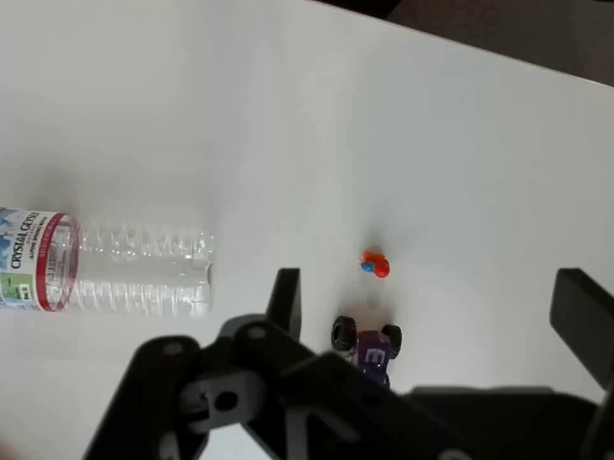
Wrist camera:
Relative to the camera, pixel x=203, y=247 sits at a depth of 36.0 centimetres.
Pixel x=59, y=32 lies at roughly 33.9 centimetres from the camera.
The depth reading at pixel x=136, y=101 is 34.9 centimetres.
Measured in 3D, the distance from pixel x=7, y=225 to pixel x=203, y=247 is 12.4 centimetres.
